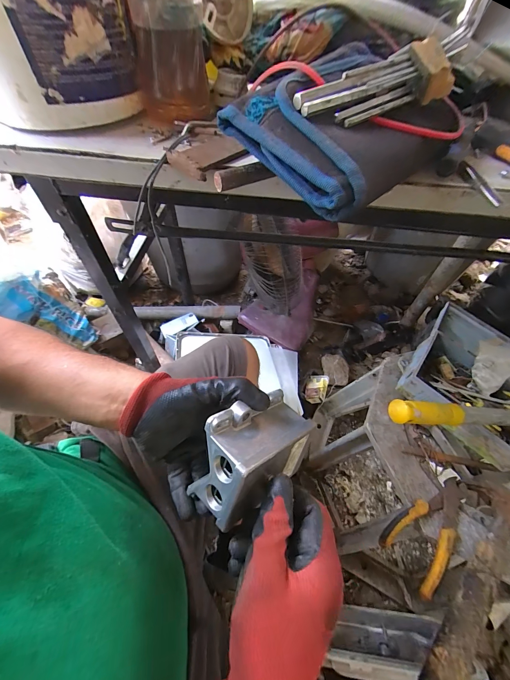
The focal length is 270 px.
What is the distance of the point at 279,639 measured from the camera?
0.173 metres

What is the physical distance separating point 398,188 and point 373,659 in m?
0.722

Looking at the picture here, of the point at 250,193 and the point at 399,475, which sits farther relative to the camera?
the point at 399,475

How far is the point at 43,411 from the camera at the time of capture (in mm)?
291

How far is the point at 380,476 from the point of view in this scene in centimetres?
78.6

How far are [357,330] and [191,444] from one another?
2.897 feet

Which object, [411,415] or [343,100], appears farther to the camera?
[411,415]

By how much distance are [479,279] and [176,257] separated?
4.224 ft

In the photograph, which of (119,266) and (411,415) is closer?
(411,415)

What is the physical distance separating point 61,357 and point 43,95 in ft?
0.873

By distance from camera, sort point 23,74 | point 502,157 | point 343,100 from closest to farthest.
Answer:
point 343,100, point 23,74, point 502,157

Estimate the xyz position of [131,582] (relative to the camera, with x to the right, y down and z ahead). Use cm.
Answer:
(-9.6, 19.0, 21.2)

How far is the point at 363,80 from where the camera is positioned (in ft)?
0.736

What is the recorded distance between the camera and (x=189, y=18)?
0.954 ft

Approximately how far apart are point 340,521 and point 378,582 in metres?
0.132

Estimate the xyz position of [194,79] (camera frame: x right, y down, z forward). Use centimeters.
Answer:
(-6.8, -29.2, 30.5)

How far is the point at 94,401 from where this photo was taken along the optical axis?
10.77 inches

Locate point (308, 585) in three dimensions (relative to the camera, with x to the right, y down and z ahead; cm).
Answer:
(3.8, 17.5, 19.4)

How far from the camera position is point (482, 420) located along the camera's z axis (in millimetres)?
382

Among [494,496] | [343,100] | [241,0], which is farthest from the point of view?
[494,496]

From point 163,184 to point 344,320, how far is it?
0.930 metres

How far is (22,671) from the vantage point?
15.0 cm

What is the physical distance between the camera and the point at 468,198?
283 mm
